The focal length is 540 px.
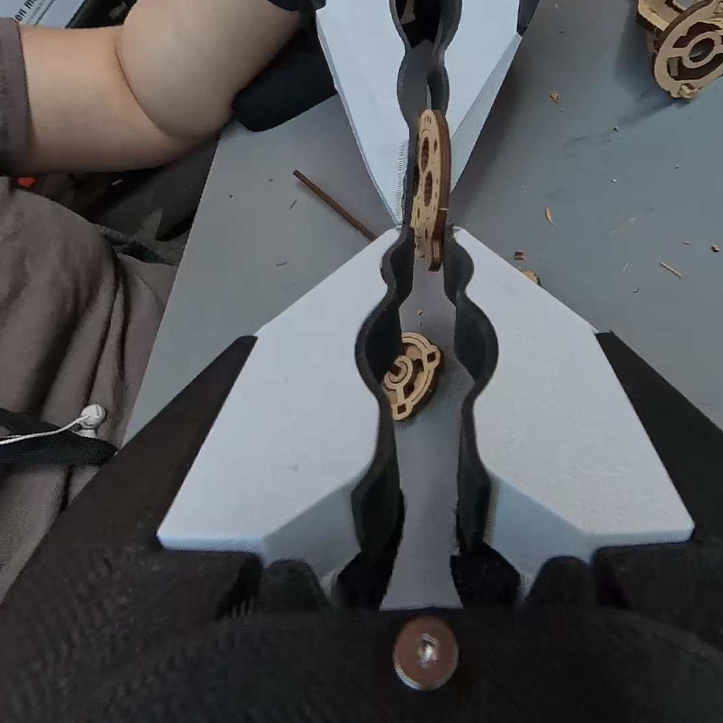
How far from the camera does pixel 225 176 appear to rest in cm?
35.1

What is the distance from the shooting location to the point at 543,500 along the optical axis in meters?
0.07

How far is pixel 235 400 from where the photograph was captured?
0.289 feet

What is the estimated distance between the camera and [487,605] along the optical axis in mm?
144

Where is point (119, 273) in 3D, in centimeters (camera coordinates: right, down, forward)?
(-17.4, -6.9, 42.4)

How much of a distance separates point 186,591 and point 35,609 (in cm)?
1.5

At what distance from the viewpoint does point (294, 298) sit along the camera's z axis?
0.825ft

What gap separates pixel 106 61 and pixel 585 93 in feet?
1.09

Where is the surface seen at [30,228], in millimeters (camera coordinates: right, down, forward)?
(-209, -90, 373)

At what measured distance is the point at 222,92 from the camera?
344mm

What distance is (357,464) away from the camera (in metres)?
0.08

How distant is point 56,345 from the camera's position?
36.7 cm

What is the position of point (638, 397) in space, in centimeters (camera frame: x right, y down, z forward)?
(4.3, 0.5, 7.9)

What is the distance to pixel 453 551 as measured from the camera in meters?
0.16
